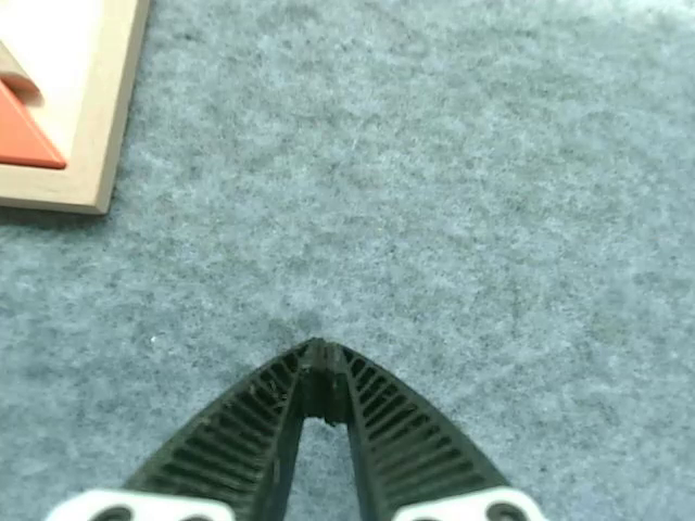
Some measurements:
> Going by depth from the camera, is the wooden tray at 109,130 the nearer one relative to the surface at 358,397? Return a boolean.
False
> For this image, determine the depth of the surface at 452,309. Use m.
Approximately 0.148 m.
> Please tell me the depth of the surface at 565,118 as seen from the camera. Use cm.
Approximately 16.5 cm.
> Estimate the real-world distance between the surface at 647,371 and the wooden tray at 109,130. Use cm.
Approximately 17.5 cm.
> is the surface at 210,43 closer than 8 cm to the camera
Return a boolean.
False
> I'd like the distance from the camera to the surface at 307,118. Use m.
Approximately 0.158 m.
